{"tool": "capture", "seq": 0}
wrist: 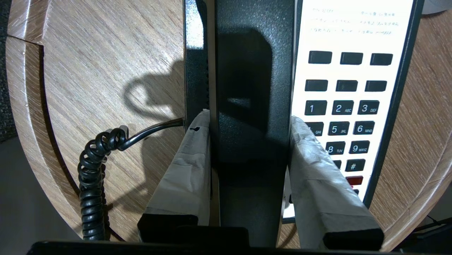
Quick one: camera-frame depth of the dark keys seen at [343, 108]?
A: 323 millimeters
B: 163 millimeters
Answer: B
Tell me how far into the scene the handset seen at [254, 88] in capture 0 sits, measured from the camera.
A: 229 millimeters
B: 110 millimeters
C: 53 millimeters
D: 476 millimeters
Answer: B
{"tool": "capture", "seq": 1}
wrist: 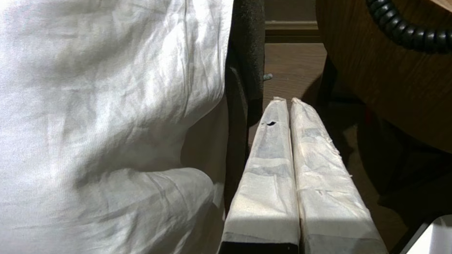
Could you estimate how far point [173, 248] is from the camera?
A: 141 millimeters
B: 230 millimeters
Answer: B
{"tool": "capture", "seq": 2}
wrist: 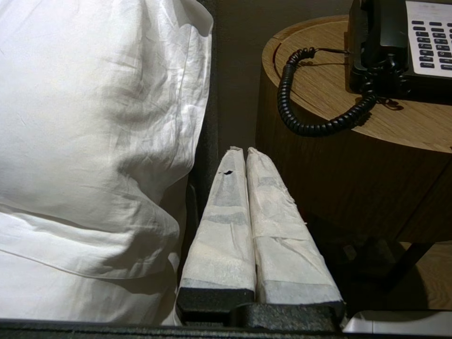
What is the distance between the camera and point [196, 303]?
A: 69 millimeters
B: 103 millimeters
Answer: A
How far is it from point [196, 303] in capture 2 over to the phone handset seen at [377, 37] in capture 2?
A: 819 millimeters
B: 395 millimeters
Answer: B
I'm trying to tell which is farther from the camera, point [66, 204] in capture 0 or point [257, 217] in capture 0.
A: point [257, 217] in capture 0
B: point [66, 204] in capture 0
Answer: B
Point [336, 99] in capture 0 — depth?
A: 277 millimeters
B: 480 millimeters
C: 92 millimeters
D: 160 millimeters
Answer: D
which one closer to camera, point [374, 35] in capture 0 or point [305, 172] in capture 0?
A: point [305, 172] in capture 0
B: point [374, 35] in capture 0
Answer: A
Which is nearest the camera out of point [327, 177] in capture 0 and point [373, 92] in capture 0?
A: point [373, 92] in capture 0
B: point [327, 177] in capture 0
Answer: B
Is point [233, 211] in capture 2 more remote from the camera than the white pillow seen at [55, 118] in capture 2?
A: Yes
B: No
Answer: B
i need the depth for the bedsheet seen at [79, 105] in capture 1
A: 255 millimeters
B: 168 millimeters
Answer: B
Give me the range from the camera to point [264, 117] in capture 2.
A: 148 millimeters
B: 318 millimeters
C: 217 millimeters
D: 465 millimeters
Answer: D
